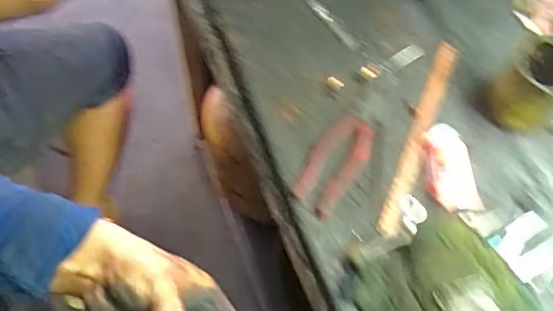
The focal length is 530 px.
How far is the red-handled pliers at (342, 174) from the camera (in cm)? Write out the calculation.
Opposite edges: (361, 118), (299, 200)
Physical size across the view ≈ 12.1 cm
Apparent size = √((361 − 299)² + (200 − 118)²) = 103 px
Distance from the camera = focal length × physical size / apparent size = 530 × 12.1 / 103 = 62.3 cm
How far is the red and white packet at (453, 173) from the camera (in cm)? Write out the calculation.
Opposite edges: (435, 123), (460, 211)
Physical size across the view ≈ 10.6 cm
Apparent size = √((460 − 435)² + (211 − 123)²) = 91 px
Distance from the camera = focal length × physical size / apparent size = 530 × 10.6 / 91 = 61.7 cm
